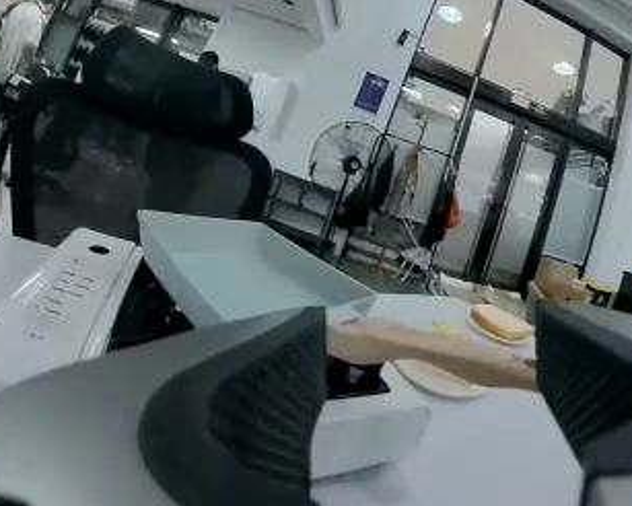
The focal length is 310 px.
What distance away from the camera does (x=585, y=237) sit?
3416mm

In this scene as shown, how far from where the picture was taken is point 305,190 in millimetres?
3357

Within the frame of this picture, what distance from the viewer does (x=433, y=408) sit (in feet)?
1.166

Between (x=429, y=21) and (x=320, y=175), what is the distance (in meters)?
2.458

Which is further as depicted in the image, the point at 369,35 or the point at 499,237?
the point at 499,237

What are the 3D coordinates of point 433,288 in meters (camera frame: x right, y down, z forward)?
(1.178, 0.417, 3.166)

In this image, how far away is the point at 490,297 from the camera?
10.959 ft

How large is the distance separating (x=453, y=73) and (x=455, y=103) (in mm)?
406

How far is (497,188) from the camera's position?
3.387 m

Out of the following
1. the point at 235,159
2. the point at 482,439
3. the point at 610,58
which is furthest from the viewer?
the point at 610,58

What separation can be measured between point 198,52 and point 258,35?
87.4cm

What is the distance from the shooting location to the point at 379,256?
3518 millimetres

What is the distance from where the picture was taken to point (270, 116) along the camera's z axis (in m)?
3.078

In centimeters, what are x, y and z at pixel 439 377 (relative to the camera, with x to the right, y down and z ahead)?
(15.1, 17.4, 40.2)

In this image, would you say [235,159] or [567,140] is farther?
[567,140]

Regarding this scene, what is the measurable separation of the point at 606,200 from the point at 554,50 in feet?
8.009

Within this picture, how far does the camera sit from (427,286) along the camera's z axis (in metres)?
3.237

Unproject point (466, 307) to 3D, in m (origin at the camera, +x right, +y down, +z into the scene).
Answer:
(0.357, 0.152, 0.731)

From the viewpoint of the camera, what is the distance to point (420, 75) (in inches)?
125.50

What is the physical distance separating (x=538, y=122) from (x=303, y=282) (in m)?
4.258

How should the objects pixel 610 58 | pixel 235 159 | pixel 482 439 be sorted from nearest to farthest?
pixel 482 439 < pixel 235 159 < pixel 610 58

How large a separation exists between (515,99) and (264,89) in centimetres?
308.3

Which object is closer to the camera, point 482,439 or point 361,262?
point 482,439
